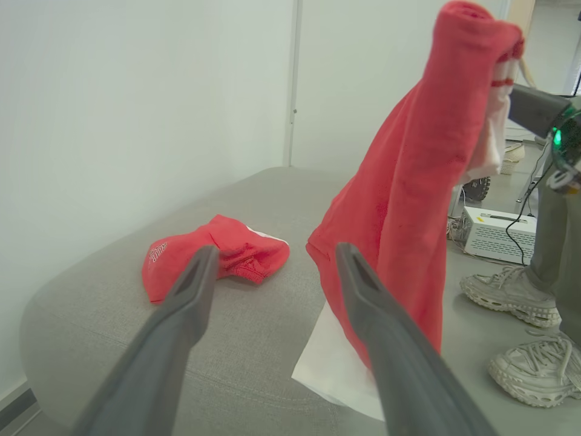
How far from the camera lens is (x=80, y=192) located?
25.86 inches

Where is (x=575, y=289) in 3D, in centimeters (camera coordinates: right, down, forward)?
(62.1, 15.4, 62.4)

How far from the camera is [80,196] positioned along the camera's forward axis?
2.160ft

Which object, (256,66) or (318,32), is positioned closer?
(256,66)

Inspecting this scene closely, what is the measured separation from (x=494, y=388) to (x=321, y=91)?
1.326 metres

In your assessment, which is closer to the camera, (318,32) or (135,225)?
(135,225)

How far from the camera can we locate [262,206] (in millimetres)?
817

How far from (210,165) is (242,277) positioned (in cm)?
71.7

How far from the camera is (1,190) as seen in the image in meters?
0.504

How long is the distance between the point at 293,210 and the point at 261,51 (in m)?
0.818

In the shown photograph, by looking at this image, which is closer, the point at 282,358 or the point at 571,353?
the point at 282,358

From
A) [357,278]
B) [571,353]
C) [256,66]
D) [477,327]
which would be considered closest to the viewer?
[357,278]

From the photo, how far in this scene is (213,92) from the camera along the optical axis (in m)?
1.017

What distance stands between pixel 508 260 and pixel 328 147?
96.4 centimetres

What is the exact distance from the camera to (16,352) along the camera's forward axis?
1.872ft

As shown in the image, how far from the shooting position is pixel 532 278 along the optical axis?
3.047 feet

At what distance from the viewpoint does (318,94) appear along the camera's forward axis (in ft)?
4.819

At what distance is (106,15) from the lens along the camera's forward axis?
2.023ft

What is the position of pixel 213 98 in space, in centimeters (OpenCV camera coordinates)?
(-26.3, -41.0, 102.3)

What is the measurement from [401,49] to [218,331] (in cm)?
138.1

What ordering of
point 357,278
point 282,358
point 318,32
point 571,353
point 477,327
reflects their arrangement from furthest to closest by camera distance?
point 318,32
point 477,327
point 571,353
point 282,358
point 357,278

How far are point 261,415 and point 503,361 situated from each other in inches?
27.53

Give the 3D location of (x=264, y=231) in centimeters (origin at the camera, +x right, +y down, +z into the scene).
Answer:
(-5.5, 3.0, 65.3)
